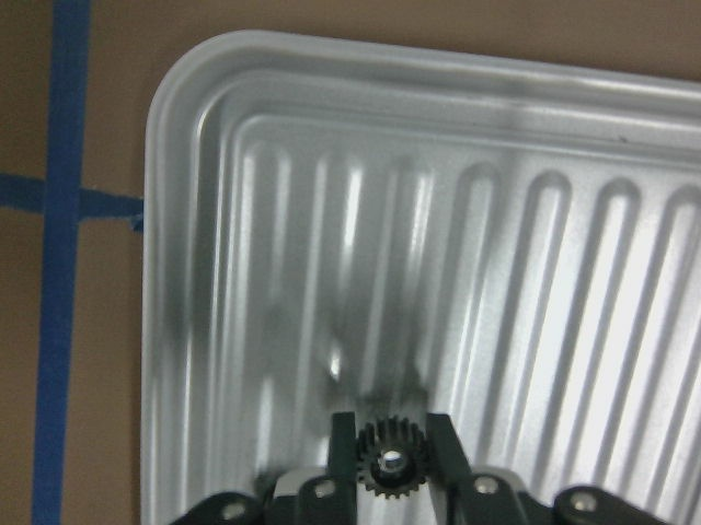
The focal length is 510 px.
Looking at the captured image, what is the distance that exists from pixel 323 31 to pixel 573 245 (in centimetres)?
9.2

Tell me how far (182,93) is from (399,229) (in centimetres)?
6.8

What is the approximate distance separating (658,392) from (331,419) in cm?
10.3

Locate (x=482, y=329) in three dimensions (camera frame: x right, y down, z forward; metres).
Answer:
(0.038, 0.021, 0.153)

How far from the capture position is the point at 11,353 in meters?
0.154

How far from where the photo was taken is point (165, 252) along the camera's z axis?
0.143m

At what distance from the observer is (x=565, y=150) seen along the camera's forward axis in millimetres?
141

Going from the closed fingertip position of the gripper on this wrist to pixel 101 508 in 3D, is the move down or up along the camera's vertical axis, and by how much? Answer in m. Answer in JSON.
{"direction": "down", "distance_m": 0.023}

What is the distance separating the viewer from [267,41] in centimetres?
12.5

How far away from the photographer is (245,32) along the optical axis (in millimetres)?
125

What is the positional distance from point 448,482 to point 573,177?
0.291ft

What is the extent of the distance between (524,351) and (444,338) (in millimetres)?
25

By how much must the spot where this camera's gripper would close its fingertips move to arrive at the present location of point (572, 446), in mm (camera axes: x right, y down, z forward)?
(58, 0, 3)

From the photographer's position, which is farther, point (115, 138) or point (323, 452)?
point (323, 452)

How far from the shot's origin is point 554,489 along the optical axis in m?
0.166

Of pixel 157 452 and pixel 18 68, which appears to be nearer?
pixel 18 68

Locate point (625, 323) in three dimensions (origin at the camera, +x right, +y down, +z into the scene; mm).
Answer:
(82, 19, 153)

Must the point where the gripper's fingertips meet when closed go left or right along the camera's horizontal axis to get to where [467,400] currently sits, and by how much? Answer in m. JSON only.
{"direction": "right", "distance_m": 0.024}

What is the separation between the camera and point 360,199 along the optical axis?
0.143m

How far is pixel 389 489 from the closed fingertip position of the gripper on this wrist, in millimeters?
19

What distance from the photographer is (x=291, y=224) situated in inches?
5.69

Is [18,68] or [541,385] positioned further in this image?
[541,385]

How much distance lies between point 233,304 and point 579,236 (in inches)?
4.06

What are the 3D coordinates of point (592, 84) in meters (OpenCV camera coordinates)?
(0.061, -0.046, 0.132)

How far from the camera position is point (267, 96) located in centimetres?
13.5
